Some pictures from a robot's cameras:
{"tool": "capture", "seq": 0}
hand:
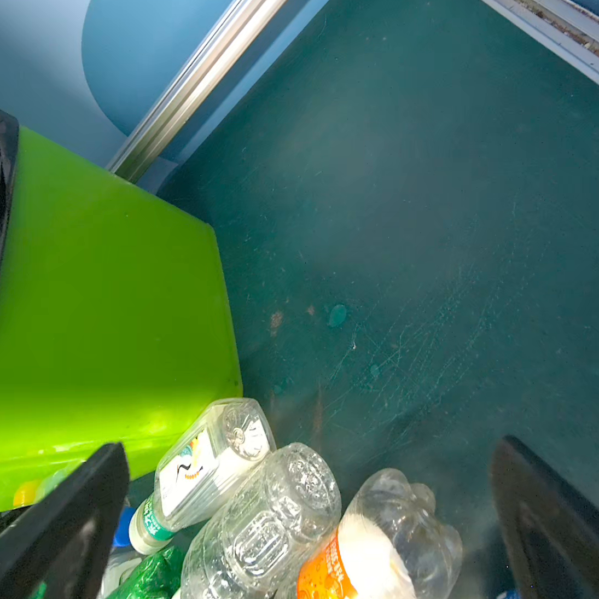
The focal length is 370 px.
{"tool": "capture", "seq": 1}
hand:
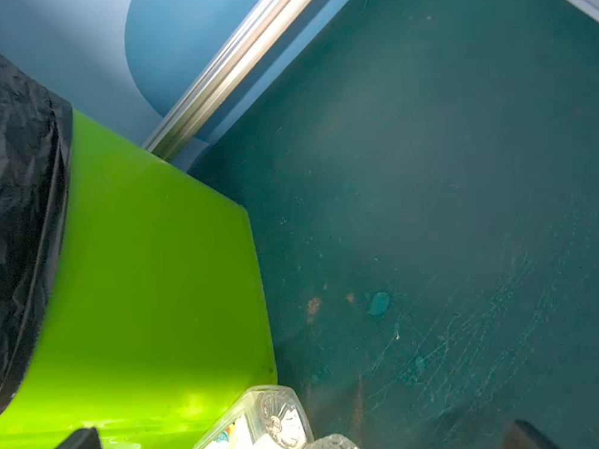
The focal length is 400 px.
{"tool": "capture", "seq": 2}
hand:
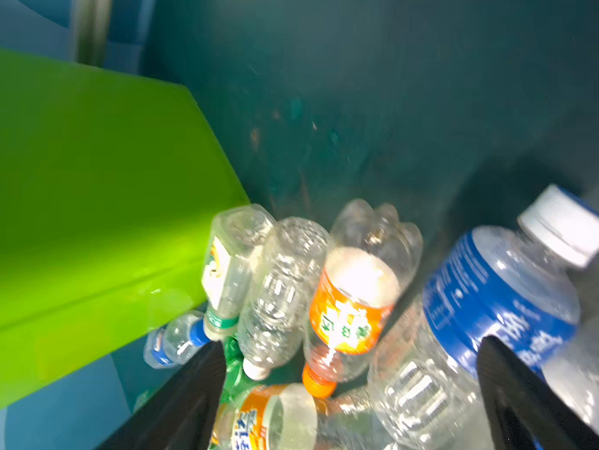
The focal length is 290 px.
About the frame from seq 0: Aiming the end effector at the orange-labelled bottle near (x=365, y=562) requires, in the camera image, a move down.
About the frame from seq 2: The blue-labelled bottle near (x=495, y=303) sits 3in from the gripper's fingertips.
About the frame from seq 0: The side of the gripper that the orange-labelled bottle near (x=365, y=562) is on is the right.
